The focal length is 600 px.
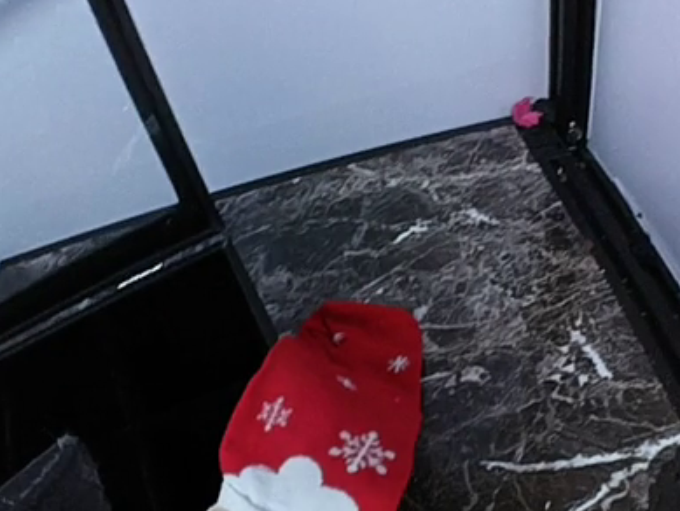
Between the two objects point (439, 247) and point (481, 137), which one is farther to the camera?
point (481, 137)

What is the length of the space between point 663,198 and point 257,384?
0.334m

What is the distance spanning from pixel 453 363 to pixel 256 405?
13.9cm

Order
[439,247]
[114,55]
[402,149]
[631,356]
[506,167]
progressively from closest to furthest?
[114,55] < [631,356] < [439,247] < [506,167] < [402,149]

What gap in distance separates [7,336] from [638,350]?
0.382 meters

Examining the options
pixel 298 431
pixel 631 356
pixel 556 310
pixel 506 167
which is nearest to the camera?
pixel 298 431

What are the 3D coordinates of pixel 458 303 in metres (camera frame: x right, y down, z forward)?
(0.076, 0.031, 0.377)

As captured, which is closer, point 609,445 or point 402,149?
point 609,445

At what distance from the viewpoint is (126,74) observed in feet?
0.938

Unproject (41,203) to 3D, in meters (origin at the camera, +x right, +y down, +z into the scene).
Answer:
(-0.261, -0.046, 0.478)

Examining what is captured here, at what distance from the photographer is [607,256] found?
1.306 feet

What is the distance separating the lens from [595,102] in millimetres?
488

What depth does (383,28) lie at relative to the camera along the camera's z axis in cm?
44.4

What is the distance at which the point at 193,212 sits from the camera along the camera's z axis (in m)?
0.347

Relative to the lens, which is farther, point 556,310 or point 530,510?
point 556,310

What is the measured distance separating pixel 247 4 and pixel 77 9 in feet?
0.456

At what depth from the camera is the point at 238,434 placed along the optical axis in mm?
249

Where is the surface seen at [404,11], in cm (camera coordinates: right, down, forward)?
(4.8, -18.8, 43.5)

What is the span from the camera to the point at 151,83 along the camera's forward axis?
0.952 feet

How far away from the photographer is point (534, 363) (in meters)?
0.337

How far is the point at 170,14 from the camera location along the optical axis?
0.401 meters

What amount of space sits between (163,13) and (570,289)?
13.42 inches

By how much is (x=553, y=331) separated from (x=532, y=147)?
19.4cm
